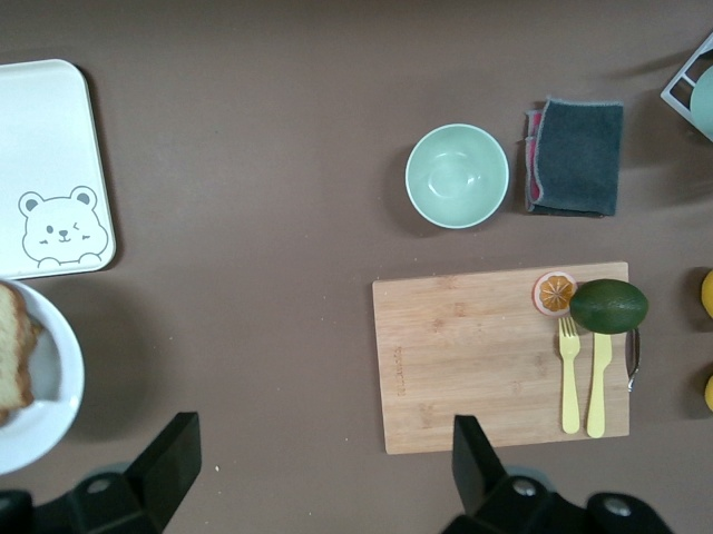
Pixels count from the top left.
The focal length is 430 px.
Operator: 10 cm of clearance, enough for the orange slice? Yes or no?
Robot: Yes.
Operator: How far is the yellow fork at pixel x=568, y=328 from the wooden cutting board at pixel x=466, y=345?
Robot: Approximately 13.2 cm.
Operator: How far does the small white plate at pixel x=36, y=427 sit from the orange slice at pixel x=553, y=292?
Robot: Approximately 66.0 cm.
